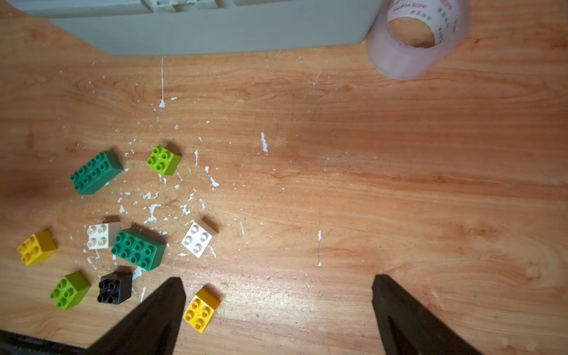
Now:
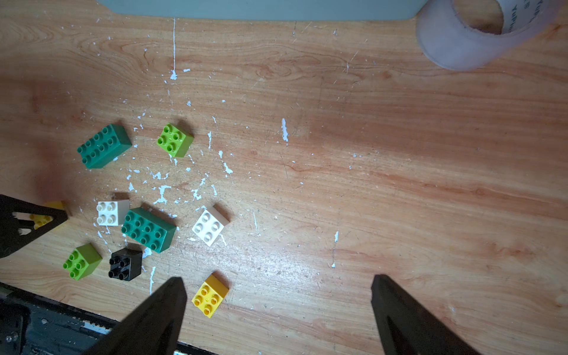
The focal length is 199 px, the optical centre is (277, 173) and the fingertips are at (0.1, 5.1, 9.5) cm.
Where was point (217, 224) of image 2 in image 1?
[205, 235]
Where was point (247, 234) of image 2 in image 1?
[235, 243]
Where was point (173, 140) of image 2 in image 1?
[162, 159]
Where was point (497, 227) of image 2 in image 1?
[461, 210]
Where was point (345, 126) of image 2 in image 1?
[317, 133]
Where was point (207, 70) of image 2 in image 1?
[192, 96]
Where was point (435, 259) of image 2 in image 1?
[412, 246]
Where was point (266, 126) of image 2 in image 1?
[247, 140]
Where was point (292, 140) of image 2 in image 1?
[271, 151]
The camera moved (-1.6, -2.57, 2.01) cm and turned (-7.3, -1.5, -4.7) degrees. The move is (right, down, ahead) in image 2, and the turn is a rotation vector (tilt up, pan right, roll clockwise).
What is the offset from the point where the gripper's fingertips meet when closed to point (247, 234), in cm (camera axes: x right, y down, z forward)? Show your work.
Same point in image 1: (235, 243)
Lens distortion: small
With the camera's turn undone = (235, 243) rotated by (7.3, 1.5, 4.7) degrees = (237, 212)
Disparity in y = 212 - 234 = -22 px
Pixels from centre = 212 - 173 = 39 px
Depth = (focal length · move down - pixels from centre · move ahead) / disparity = (199 · (-2.57) - 39 · 2.01) / (-22) = (-511.43 - 78.39) / (-22) = -589.82 / (-22) = 26.8 cm
Right of the camera ≈ -4.1 cm
Down from the camera ≈ 7.7 cm
Offset = (right, down, depth) - fingertips = (-4.1, 7.7, 26.8) - (0.1, 5.1, 9.5) = (-4.2, 2.6, 17.3) cm
If I closed now, would that point be between the fingertips? no
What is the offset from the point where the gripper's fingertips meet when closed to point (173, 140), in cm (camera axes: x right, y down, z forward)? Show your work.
Same point in image 1: (162, 159)
Lens distortion: small
With the camera's turn undone = (162, 159) rotated by (7.3, 1.5, 4.7) degrees = (169, 124)
Disparity in y = 124 - 140 = -16 px
Pixels from centre = 124 - 173 = -49 px
Depth = (focal length · move down - pixels from centre · move ahead) / disparity = (199 · (-2.57) - (-49) · 2.01) / (-16) = (-511.43 - (-98.49)) / (-16) = -412.94 / (-16) = 25.8 cm
Right of the camera ≈ -13.5 cm
Down from the camera ≈ -4.0 cm
Offset = (right, down, depth) - fingertips = (-13.5, -4.0, 25.8) - (0.1, 5.1, 9.5) = (-13.6, -9.1, 16.3) cm
If I closed now, would that point be between the fingertips? no
